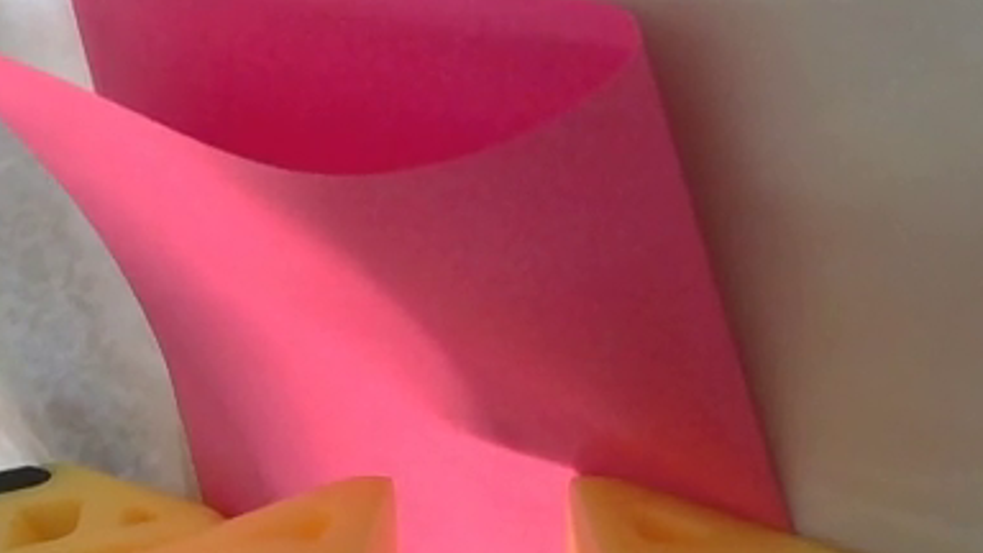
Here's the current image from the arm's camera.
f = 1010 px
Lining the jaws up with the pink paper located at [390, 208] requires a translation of 1 cm left and 3 cm up.
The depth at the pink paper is 9 cm.
